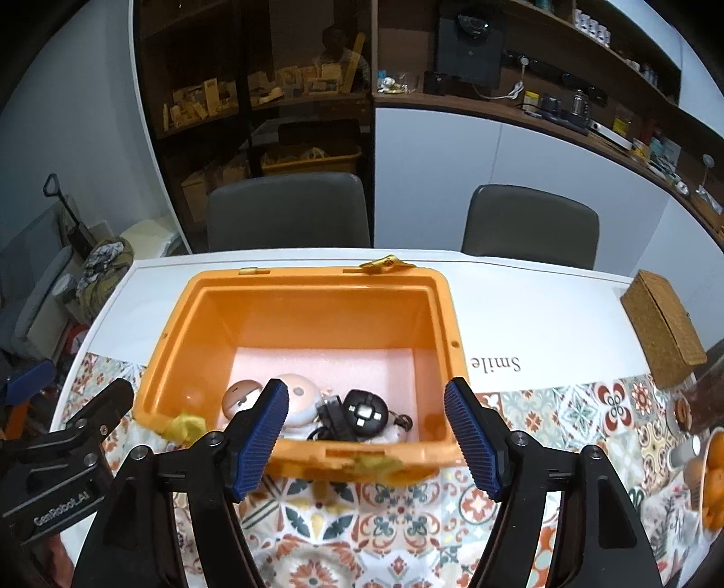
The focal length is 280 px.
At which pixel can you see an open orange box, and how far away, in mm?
(443, 298), 261 mm

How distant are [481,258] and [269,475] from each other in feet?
1.71

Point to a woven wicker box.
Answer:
(661, 326)

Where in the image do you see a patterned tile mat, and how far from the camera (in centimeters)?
(566, 407), 31.8 centimeters

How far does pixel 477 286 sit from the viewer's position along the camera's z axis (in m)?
0.48

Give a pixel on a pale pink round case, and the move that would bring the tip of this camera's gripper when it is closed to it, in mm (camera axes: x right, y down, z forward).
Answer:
[302,391], offset (-72, 52, 168)

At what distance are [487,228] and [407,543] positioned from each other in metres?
0.54

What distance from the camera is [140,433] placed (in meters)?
0.29

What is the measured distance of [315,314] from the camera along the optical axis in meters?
0.32

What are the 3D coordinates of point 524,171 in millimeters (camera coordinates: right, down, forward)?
(540, -479, 751)

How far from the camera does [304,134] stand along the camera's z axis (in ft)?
3.37

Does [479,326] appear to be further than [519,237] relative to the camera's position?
No

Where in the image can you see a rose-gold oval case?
(238, 396)

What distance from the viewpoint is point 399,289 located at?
28.9cm

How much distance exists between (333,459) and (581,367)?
0.43 m

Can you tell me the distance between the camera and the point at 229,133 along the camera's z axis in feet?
3.69

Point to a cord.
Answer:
(336, 419)

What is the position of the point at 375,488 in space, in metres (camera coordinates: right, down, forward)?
(0.010, 0.200, 0.271)

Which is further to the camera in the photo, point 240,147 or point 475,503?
point 240,147

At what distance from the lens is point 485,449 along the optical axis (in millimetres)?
72

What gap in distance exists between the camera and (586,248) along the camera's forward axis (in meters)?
0.51

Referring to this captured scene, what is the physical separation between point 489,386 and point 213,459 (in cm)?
36.3
